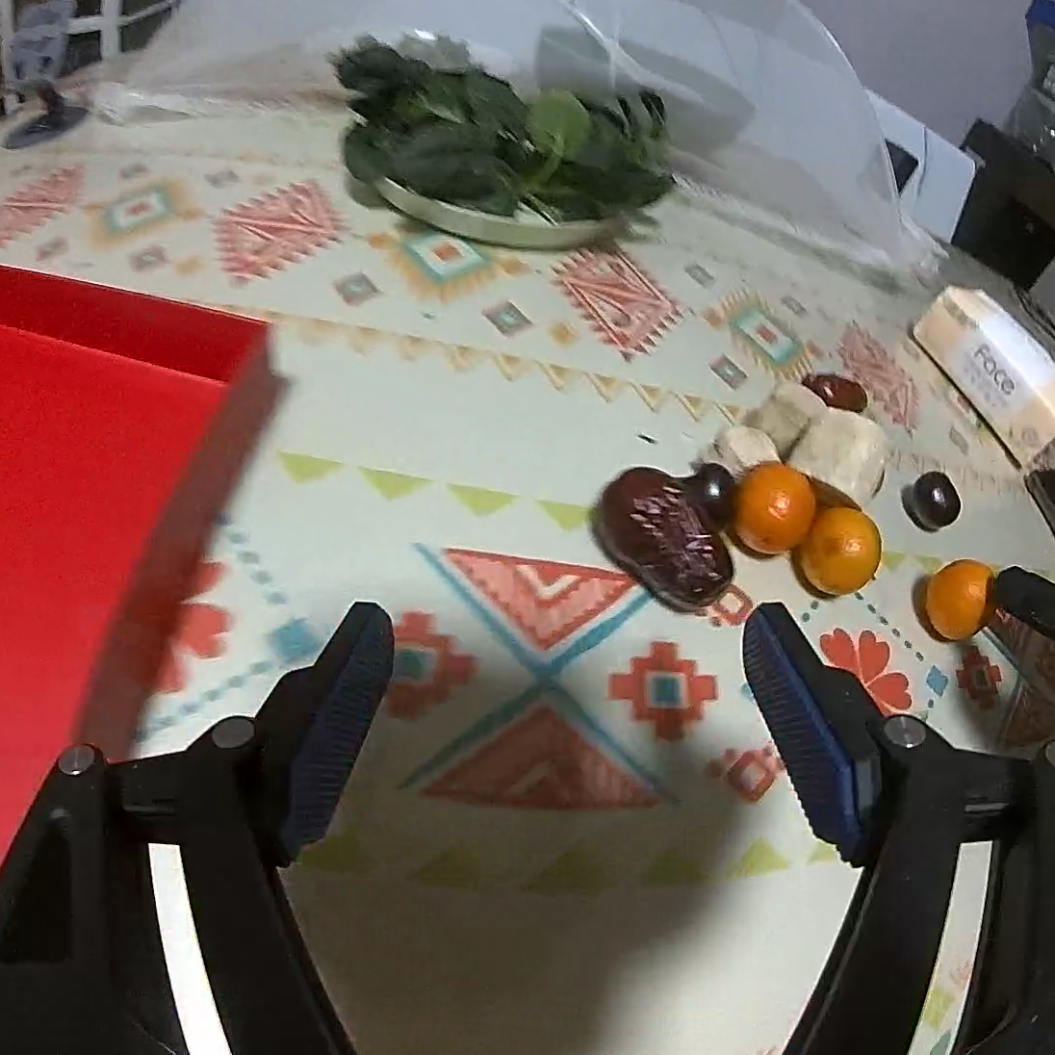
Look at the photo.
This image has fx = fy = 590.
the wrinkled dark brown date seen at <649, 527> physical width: 3 cm.
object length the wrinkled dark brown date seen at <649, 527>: 5 cm.
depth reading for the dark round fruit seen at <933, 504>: 25 cm.
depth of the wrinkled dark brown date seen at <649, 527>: 18 cm.
